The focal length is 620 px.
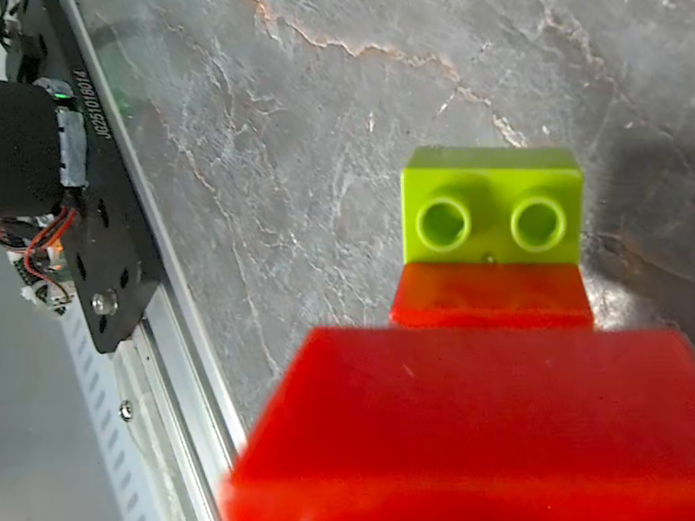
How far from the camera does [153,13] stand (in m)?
0.30

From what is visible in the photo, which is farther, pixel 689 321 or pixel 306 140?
pixel 306 140

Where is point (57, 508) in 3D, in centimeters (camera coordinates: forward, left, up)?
(41.9, 16.7, -14.0)

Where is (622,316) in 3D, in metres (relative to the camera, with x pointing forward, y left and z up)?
(0.131, -0.063, -0.012)

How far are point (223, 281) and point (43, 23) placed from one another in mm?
199

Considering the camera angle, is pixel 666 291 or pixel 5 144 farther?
pixel 5 144

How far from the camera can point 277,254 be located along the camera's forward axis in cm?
23.4

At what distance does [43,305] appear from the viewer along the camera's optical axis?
0.42 m

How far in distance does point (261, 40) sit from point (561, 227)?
0.536 feet

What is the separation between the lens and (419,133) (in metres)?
0.18

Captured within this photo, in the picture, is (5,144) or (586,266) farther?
(5,144)

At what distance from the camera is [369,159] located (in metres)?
0.19

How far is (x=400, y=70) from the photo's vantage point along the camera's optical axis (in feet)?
0.60

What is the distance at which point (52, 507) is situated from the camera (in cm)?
42.6

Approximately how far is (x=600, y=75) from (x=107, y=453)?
1.038 ft

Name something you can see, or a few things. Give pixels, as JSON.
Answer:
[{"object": "lego", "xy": [498, 497]}]

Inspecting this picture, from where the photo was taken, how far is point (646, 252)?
126 mm

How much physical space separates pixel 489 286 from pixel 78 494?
358mm
